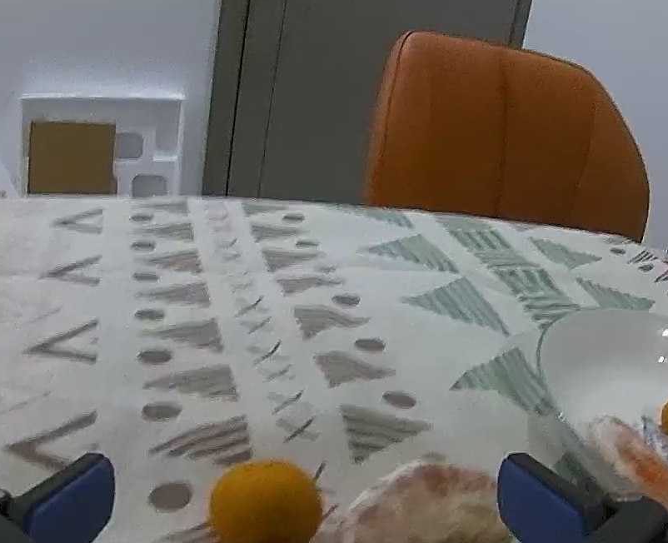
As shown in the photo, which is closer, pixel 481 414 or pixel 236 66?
pixel 481 414

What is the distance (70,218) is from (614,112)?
78.1 centimetres

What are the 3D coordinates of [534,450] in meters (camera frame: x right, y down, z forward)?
(0.104, 0.091, 0.299)

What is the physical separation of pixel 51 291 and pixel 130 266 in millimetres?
61

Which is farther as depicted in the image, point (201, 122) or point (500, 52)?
point (201, 122)

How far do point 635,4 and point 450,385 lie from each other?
132.6 cm

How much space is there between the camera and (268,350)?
0.339m

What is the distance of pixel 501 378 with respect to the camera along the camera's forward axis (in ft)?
1.161

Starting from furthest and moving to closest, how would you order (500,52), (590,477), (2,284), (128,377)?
(500,52), (2,284), (128,377), (590,477)

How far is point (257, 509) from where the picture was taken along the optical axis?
0.692 feet

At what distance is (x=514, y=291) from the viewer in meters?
0.457

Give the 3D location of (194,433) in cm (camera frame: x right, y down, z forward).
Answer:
(-6.4, 7.4, 27.1)

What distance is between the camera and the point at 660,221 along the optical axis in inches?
47.72

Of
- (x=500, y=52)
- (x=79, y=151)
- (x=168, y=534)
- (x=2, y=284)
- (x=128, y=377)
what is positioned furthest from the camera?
(x=79, y=151)

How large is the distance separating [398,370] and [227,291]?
0.399 feet

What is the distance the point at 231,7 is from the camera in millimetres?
1535

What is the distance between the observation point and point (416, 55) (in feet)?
2.468

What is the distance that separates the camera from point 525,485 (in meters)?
0.120

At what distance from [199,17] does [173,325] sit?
140.5 centimetres

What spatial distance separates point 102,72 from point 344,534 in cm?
159.1

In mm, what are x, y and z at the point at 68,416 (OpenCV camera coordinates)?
(-123, 67, 264)

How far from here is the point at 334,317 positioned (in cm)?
37.9
